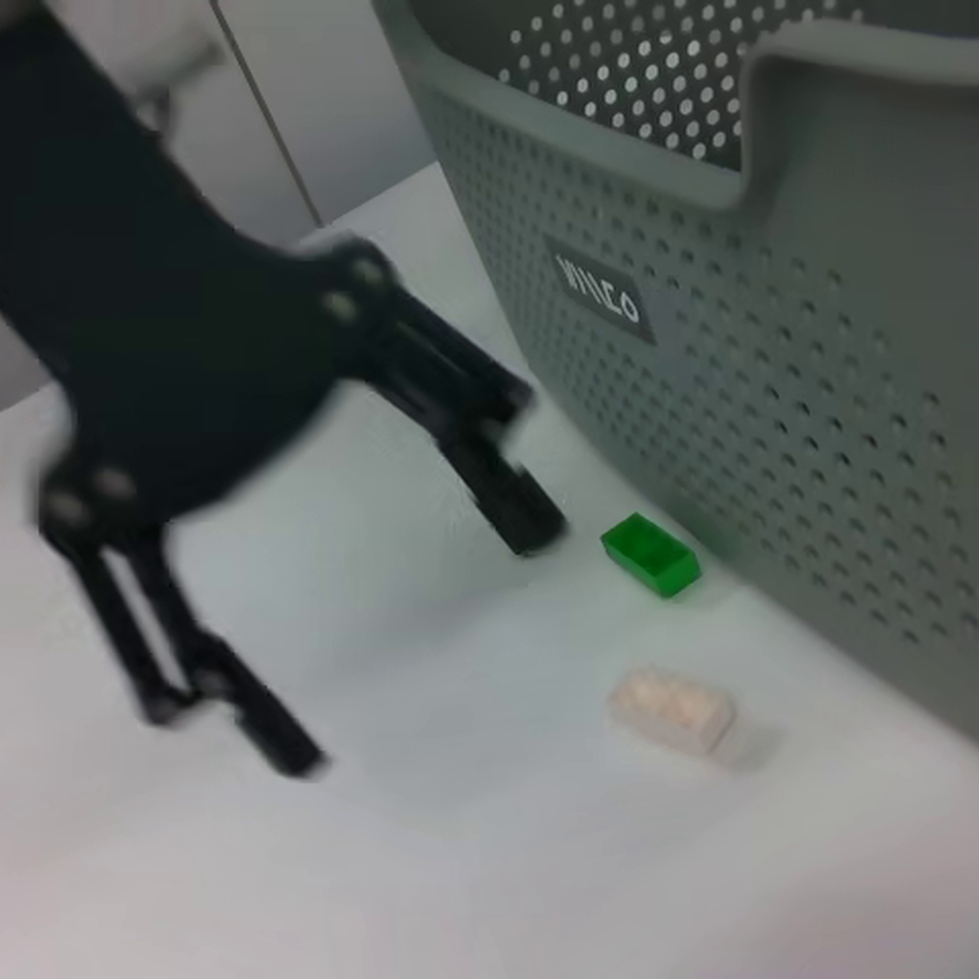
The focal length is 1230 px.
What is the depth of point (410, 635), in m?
0.424
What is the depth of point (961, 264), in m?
0.196
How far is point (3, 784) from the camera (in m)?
0.449
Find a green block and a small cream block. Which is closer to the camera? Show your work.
Green block: pixel (637, 541), depth ≈ 39.6 cm
Small cream block: pixel (678, 712), depth ≈ 34.9 cm
Compare the depths: 34.9 < 39.6
Answer: small cream block
